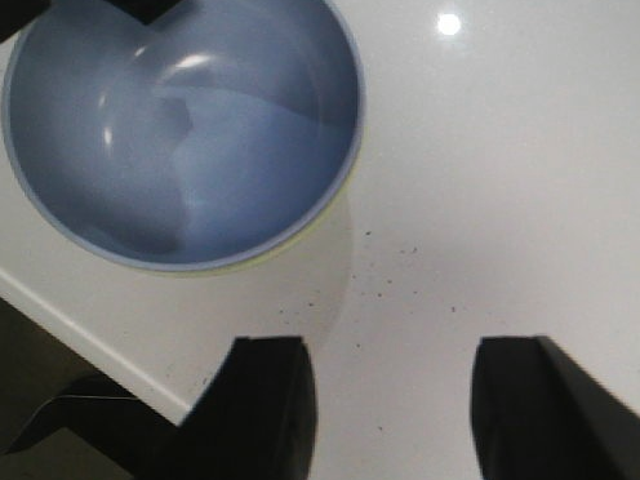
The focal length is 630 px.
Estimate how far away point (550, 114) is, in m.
0.321
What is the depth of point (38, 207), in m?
0.228
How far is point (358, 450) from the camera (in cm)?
27.8
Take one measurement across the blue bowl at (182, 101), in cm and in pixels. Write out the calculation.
Physical size ≈ 13.2 cm
Edge pixels: (21, 183), (344, 33)
Size in pixels = √((344 - 21)² + (183 - 33)²) = 356 px
